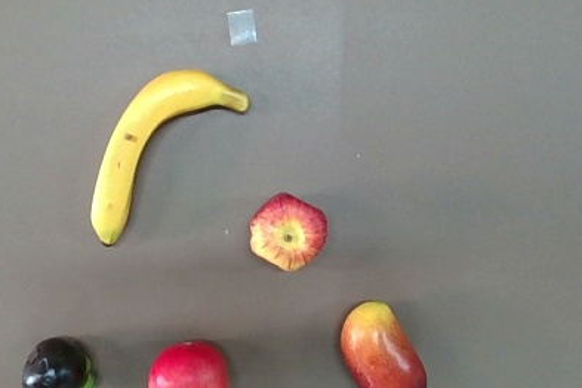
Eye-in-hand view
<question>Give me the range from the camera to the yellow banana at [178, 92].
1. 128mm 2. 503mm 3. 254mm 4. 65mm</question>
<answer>2. 503mm</answer>
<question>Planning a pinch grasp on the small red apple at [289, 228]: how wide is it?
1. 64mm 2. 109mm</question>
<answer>1. 64mm</answer>
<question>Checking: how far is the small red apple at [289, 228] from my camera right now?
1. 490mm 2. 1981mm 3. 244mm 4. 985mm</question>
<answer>1. 490mm</answer>
